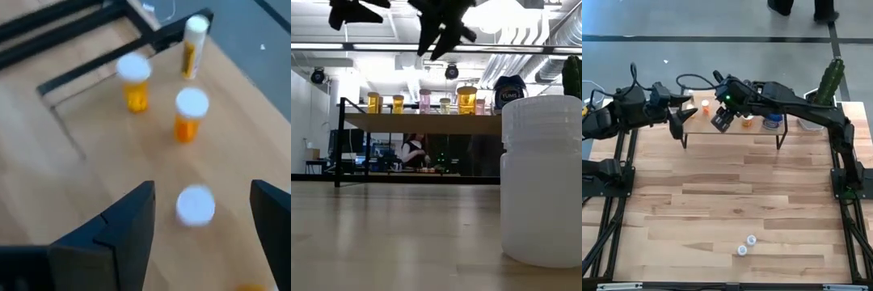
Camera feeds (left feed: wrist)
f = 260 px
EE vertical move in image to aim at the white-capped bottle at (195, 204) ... Down.
